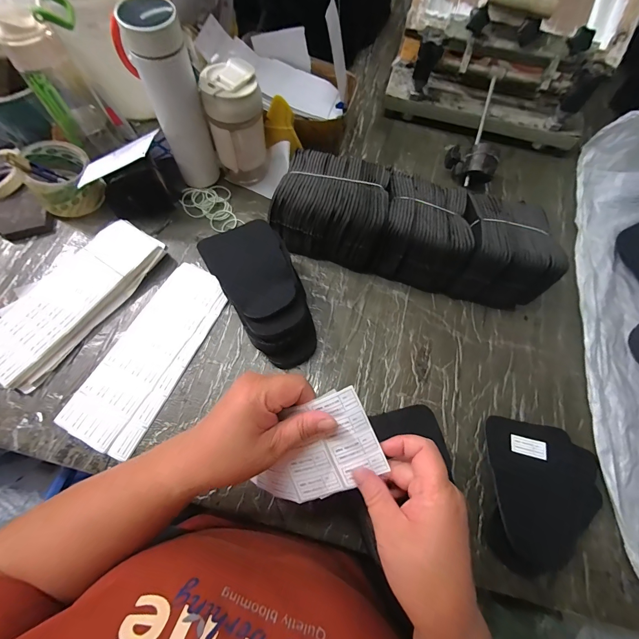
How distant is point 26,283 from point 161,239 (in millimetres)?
194

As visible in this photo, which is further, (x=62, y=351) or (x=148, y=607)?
(x=62, y=351)

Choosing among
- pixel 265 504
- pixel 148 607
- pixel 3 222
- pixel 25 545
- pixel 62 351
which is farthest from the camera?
pixel 3 222

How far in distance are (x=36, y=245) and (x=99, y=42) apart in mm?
309

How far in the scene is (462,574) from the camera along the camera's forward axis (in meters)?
0.205

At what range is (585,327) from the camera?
46.3 centimetres

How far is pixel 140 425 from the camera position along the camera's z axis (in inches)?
15.49

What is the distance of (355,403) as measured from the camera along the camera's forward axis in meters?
0.254

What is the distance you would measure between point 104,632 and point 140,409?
0.250m

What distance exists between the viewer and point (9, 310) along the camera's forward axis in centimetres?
42.2

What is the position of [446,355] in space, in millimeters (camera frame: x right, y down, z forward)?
(185, 52, 455)

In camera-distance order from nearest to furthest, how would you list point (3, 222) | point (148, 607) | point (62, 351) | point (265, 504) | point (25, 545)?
point (148, 607) → point (25, 545) → point (265, 504) → point (62, 351) → point (3, 222)

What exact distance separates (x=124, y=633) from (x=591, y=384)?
1.826ft

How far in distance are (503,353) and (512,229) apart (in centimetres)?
17.4

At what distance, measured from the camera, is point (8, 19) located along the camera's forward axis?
1.151ft

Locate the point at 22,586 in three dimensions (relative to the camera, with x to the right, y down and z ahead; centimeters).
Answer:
(-20.5, 18.4, 21.5)

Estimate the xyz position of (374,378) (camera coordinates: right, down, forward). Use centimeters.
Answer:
(7.7, 8.2, 43.9)

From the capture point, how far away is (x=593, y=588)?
35.6 centimetres

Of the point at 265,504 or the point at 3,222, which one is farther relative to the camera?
the point at 3,222

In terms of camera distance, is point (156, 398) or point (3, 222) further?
point (3, 222)

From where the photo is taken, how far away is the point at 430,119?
60.1 centimetres

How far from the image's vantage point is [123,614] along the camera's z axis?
0.634 ft

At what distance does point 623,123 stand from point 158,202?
0.737m
